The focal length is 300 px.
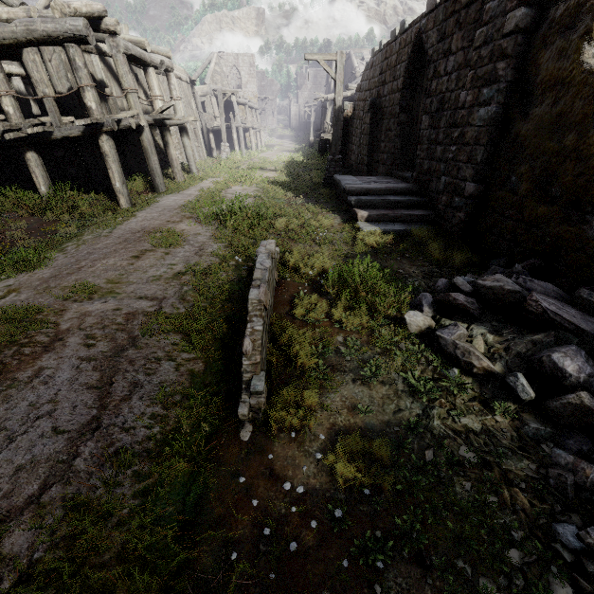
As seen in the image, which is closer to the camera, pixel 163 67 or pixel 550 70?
pixel 550 70

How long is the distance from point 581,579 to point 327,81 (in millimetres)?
53188

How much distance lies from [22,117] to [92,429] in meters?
11.0

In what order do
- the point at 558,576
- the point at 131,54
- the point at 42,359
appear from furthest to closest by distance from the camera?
the point at 131,54
the point at 42,359
the point at 558,576

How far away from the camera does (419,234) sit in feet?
25.1

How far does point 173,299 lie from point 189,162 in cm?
1353

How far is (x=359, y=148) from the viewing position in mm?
16210

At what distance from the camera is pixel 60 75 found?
10.3 metres

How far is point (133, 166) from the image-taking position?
14.1 metres

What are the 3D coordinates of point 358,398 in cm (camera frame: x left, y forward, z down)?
(-74, 360, 121)

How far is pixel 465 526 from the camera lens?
8.12ft

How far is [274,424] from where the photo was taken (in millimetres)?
3203

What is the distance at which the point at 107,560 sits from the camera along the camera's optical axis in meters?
2.20

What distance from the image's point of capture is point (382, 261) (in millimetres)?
6663

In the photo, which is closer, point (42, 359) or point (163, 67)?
point (42, 359)

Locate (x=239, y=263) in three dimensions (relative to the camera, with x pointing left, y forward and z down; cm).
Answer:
(118, 624, -68)

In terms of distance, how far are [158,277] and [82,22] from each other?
8.02 m

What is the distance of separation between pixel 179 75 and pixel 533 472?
1044 inches

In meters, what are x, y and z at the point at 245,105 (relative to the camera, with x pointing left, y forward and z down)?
(5.42, 32.45, -20.41)

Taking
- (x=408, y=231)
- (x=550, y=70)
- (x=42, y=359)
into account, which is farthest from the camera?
(x=408, y=231)

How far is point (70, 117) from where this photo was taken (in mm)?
10336

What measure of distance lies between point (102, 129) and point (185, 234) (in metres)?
4.73

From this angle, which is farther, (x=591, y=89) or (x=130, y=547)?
(x=591, y=89)
